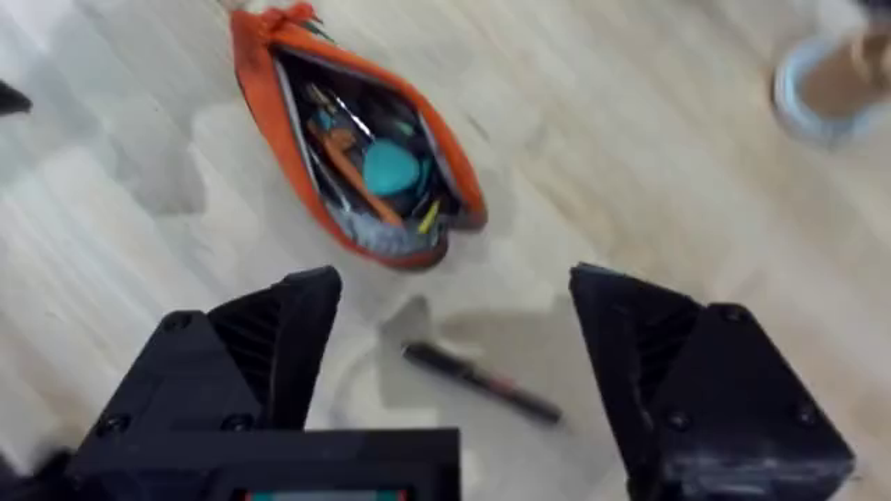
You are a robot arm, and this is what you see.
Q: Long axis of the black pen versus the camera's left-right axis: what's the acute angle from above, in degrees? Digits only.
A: 24
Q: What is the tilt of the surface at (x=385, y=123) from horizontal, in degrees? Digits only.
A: 7
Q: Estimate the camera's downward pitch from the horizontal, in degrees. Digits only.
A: 85
